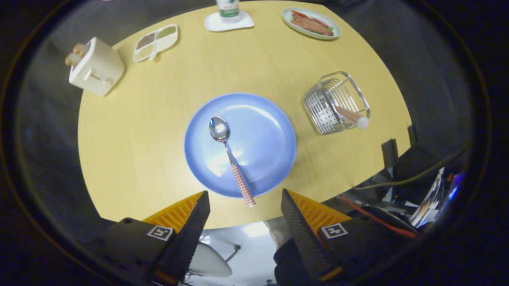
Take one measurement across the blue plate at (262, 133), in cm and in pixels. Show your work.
Real size ~ 19.2 cm
Edge pixels: (184, 145), (296, 145)
Apparent size = 296 - 184 = 112 px
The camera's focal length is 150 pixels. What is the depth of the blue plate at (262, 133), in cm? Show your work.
Distance from the camera = focal length * real size / apparent size = 150 * 19.2 / 112 = 25.7 cm
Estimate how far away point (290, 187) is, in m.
0.259
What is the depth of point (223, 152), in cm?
26.5
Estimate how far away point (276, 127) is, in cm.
27.2
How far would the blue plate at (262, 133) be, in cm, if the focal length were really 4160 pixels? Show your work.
Distance from the camera = focal length * real size / apparent size = 4160 * 19.2 / 112 = 713.1 cm
